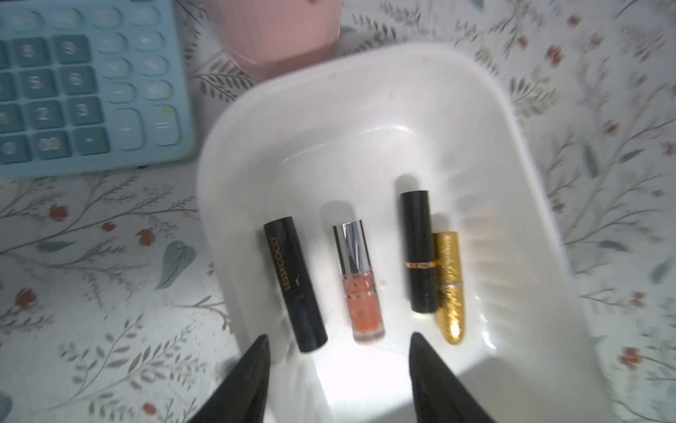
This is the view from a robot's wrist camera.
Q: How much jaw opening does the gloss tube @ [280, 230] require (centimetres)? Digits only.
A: 1.8
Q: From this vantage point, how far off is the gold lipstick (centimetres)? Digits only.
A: 16.0
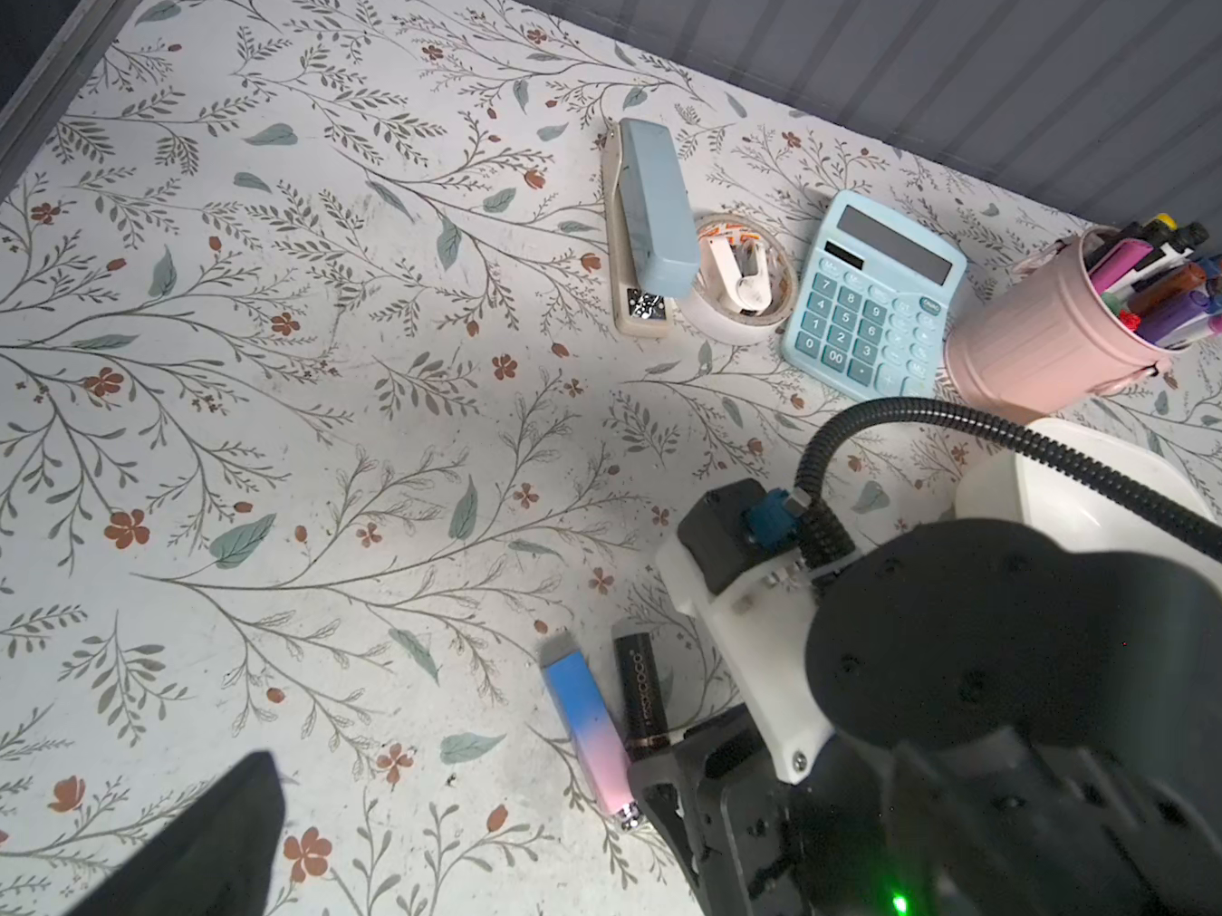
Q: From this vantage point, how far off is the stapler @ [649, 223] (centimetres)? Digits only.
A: 37.2
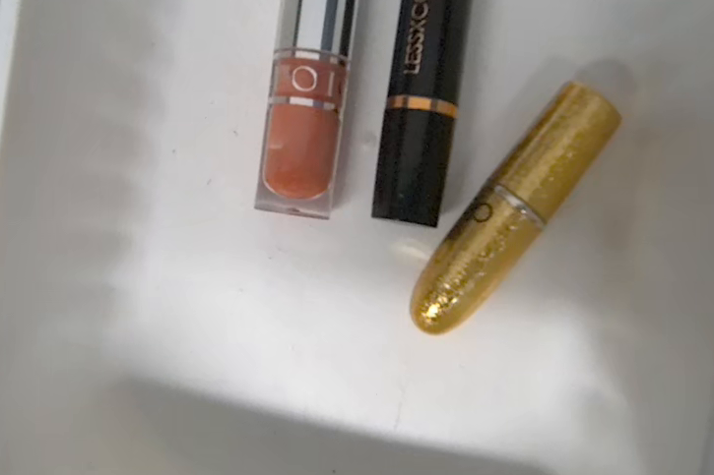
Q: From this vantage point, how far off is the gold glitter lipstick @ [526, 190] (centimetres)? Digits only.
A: 18.0
